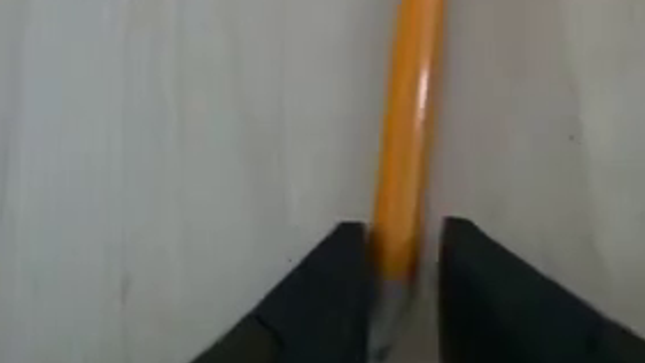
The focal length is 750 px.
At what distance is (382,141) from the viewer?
0.105m

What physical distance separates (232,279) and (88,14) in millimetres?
49

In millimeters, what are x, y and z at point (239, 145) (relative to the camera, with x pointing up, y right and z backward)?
(5, -12, -108)

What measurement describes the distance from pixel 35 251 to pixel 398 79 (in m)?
0.058

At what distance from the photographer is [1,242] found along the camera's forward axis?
110 mm

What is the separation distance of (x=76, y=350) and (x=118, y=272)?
12 mm

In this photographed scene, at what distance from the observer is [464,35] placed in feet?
0.347

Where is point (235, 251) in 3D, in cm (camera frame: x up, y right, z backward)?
(-1.0, -1.2, -10.5)

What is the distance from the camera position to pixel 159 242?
10.7cm

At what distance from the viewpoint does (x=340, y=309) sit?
7.7 cm

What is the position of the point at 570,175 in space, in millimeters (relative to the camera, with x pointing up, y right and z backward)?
(1, 34, -100)

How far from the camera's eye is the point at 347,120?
0.348 ft

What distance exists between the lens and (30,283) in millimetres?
109

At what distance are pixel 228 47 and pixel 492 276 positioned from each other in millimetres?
53

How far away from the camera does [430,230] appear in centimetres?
10.2

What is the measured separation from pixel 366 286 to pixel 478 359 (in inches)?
0.59

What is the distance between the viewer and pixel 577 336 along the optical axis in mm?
72

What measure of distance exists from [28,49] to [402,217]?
6.5cm
